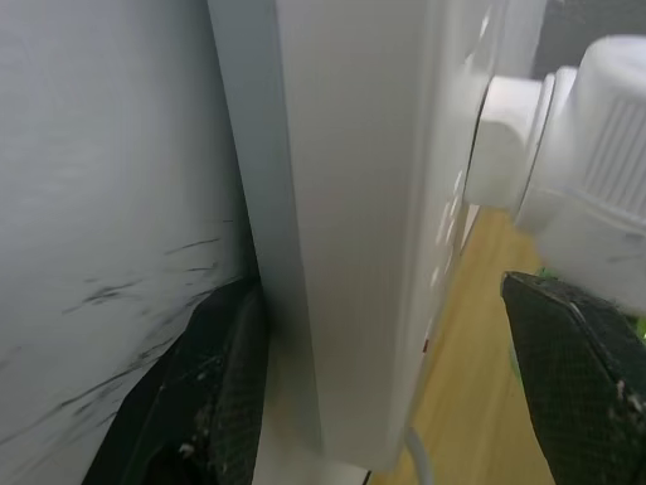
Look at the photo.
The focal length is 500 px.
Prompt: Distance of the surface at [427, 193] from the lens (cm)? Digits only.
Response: 6.9

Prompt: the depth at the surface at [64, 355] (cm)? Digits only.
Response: 6.5

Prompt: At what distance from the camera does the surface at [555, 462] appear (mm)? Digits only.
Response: 75

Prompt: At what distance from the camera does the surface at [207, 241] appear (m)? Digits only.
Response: 0.080

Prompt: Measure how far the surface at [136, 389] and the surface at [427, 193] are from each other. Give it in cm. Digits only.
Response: 4.7

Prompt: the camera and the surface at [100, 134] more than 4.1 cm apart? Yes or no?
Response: yes

